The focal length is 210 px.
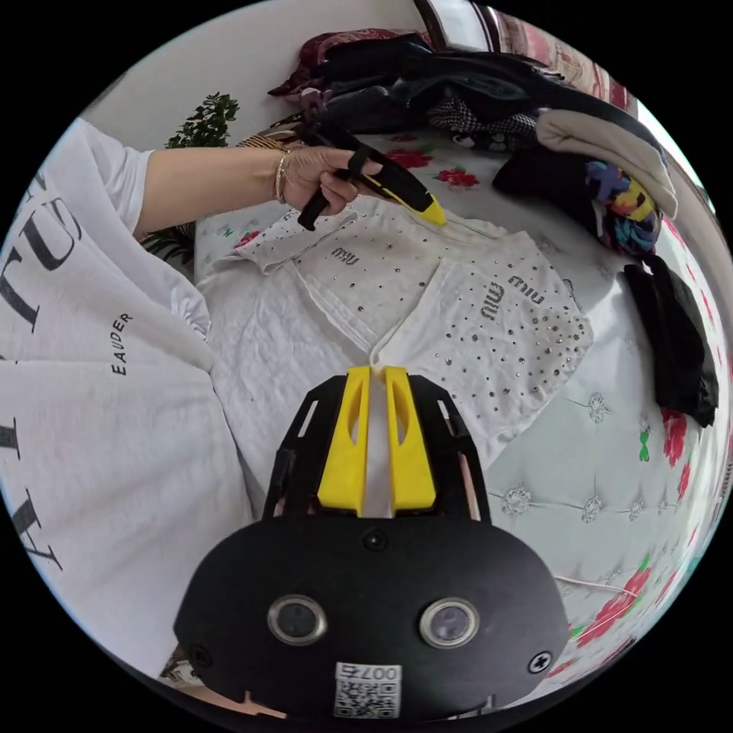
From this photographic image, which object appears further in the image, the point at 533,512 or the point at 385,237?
the point at 385,237

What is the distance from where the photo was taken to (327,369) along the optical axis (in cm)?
22.2

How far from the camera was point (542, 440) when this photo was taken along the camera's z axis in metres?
0.17

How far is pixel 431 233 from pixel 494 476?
0.30 m

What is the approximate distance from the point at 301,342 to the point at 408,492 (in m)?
0.21

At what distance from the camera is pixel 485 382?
18.2 cm

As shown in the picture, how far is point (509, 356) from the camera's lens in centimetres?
18.3

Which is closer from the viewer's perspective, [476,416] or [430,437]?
[430,437]

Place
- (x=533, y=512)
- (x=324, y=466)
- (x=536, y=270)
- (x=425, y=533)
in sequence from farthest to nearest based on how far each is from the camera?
1. (x=536, y=270)
2. (x=533, y=512)
3. (x=324, y=466)
4. (x=425, y=533)

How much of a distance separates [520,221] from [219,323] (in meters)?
0.49

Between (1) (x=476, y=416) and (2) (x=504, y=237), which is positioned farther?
(2) (x=504, y=237)

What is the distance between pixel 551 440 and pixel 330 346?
0.847ft

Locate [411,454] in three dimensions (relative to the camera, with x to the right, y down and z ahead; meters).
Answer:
(0.017, 0.029, 0.072)

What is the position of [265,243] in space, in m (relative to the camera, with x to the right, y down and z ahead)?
(-0.167, -0.217, 0.301)

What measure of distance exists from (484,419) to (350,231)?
0.991 feet

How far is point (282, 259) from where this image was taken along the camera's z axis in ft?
0.92

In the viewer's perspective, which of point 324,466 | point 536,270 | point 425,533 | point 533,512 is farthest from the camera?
point 536,270

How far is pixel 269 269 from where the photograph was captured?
0.939ft

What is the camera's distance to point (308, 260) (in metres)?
0.28

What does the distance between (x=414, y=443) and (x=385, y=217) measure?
327 millimetres

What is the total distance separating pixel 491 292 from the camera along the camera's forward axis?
20.7 cm

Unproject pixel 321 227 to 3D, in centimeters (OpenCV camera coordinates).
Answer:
(-6.8, -23.1, 29.3)

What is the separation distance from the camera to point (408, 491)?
0.06 metres
